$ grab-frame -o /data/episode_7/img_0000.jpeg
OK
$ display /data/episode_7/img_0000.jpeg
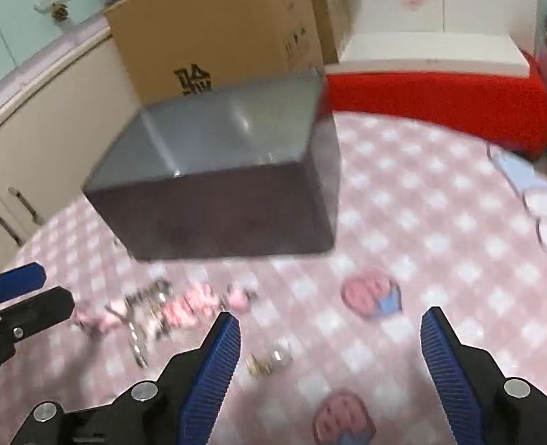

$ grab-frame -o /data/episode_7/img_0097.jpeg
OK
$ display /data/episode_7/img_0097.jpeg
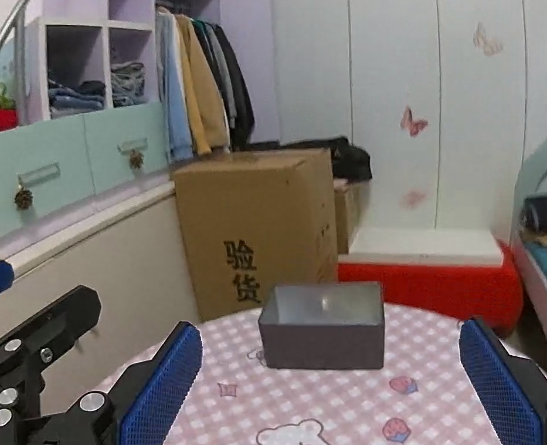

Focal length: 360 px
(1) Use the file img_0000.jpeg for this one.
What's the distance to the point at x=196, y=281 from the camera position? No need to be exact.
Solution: The distance from the camera to the point at x=196, y=281 is 22 cm.
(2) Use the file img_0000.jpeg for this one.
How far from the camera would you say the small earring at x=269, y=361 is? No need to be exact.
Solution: The scene depth at the small earring at x=269, y=361 is 17 cm.
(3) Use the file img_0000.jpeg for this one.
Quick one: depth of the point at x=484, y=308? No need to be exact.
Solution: Seen from the camera, the point at x=484, y=308 lies at a depth of 15 cm.
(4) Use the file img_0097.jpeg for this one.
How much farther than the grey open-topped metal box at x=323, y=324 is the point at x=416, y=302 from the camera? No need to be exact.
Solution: The point at x=416, y=302 is more remote from the camera than the grey open-topped metal box at x=323, y=324 by 98 cm.
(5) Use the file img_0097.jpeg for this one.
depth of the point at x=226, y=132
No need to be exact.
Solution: The point at x=226, y=132 lies at roughly 139 cm from the camera.
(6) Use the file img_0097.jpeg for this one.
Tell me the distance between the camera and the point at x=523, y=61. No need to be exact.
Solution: By my estimate, the point at x=523, y=61 is 119 cm from the camera.
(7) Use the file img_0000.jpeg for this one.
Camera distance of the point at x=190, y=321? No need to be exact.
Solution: From the lens, the point at x=190, y=321 is about 19 cm away.
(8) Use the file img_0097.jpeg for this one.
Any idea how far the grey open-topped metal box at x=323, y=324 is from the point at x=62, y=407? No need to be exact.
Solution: From the grey open-topped metal box at x=323, y=324 to the point at x=62, y=407 it is 78 cm.
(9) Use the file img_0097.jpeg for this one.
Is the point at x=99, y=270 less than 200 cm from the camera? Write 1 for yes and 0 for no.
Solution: 1
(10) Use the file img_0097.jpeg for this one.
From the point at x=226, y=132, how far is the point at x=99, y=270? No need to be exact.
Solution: The vector from the point at x=226, y=132 to the point at x=99, y=270 has a length of 74 cm.
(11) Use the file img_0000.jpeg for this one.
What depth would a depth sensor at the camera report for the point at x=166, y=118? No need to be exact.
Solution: The point at x=166, y=118 is at a depth of 23 cm.
